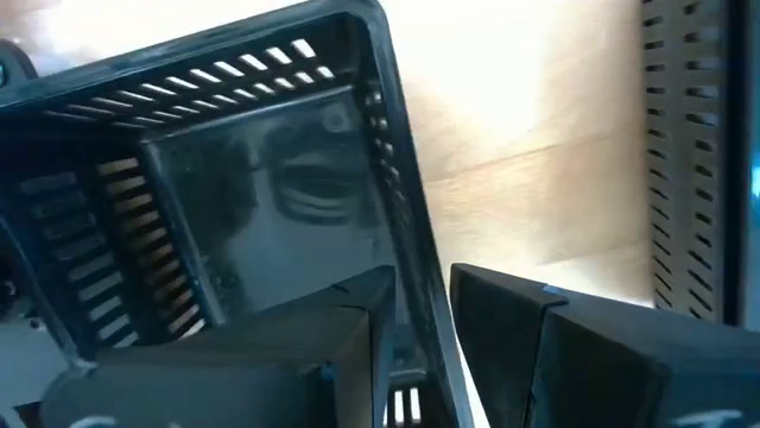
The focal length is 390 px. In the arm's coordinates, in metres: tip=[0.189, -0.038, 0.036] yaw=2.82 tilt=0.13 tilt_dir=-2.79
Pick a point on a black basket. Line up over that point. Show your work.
Black basket: at (207, 156)
Spot straight below the gripper: (395, 231)
Gap right in the picture ≈ -0.074 m
Gap up in the picture ≈ 0.031 m
Picture right, in the arm's axes = (cos(yaw), sin(yaw)) = (cos(2.82), sin(2.82)) = (-0.949, 0.316)
Picture up, in the arm's axes = (-sin(yaw), cos(yaw)) = (-0.316, -0.949)
Move = gap right · picture right + gap up · picture up = -0.074 · (-0.949, 0.316) + 0.031 · (-0.316, -0.949) = (0.060, -0.053) m
Goal = tip + move = (0.189, -0.038) + (0.060, -0.053) = (0.249, -0.091) m
Distance to move = √(0.060² + (-0.053)²) = 0.080 m
Lined up before moving (within 0.02 m)? 0.080 ≥ 0.02, so no
